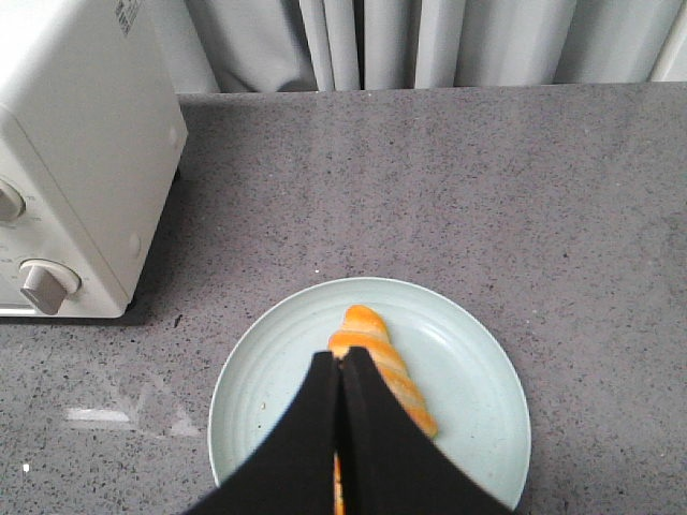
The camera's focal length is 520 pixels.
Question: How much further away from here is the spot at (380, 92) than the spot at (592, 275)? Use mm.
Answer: 166

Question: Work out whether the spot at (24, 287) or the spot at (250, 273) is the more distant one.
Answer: spot at (250, 273)

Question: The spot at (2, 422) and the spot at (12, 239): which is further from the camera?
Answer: spot at (2, 422)

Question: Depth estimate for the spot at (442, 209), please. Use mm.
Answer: 474

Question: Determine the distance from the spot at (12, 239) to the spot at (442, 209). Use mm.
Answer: 327

